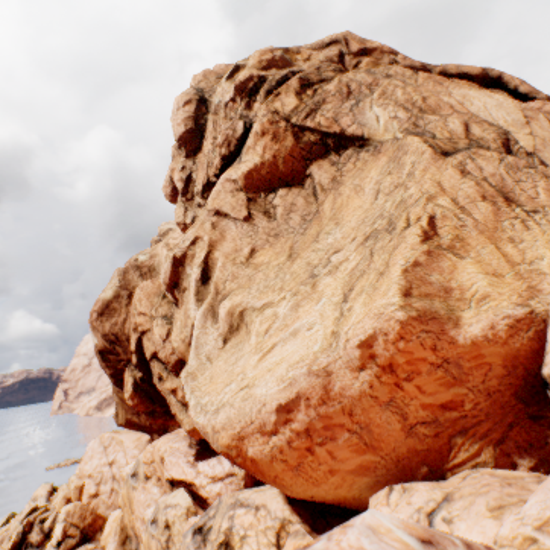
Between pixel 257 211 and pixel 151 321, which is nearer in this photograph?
pixel 257 211

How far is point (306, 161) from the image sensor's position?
23.3m

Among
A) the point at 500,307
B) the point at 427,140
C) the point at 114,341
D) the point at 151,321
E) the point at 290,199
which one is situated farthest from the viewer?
the point at 114,341

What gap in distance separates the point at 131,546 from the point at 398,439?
3494 cm

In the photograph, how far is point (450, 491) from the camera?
13.5 metres

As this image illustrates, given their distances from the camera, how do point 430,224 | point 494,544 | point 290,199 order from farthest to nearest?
point 290,199
point 430,224
point 494,544

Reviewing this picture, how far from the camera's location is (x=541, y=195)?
19.7 metres

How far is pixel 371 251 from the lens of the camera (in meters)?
17.9

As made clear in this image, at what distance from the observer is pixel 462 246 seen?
17.2 m

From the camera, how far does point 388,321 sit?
1485 centimetres

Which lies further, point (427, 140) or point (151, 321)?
point (151, 321)

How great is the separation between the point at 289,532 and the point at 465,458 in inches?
236

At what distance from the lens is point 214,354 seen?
18.3 m

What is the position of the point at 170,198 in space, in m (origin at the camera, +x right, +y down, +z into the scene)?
(-7.60, -5.66, 34.36)

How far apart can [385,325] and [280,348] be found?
3623mm

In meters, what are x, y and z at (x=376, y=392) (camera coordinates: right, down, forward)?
(2.95, 3.41, 15.29)

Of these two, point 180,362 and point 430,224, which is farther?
point 180,362

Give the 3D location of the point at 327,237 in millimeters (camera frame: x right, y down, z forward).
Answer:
(2072, -1603, 19927)

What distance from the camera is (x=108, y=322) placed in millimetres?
38650

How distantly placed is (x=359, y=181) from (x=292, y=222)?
3.43 meters

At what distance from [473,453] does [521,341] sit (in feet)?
12.0

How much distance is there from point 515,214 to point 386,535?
50.4 ft

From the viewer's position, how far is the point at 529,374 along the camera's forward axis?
15.9 m
